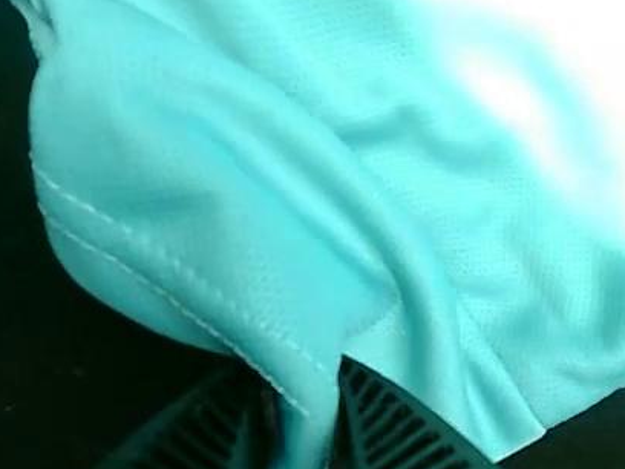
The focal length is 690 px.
Of the surface at 43,388 and the surface at 541,236, the one with the larger depth is the surface at 43,388.
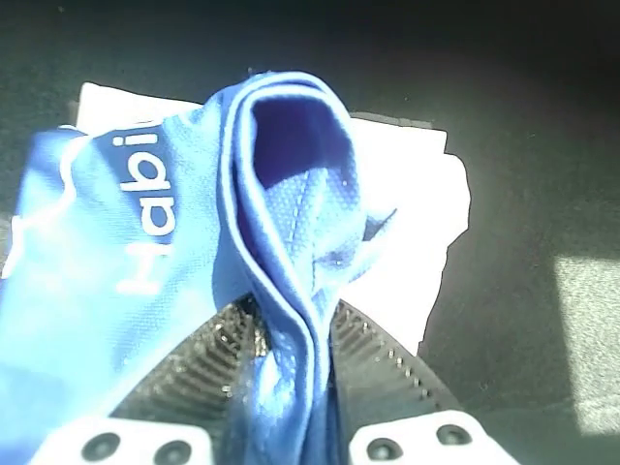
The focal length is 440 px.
Of the surface at 396,72 and the surface at 607,25, the one with the larger depth is the surface at 607,25.
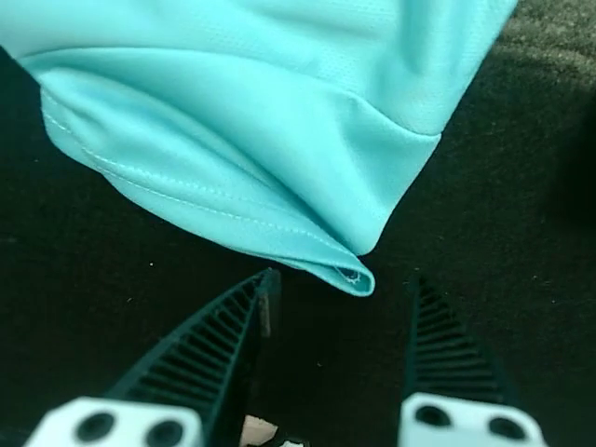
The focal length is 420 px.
Of the surface at 353,431 and the surface at 152,123, the one with the larger depth is the surface at 353,431.
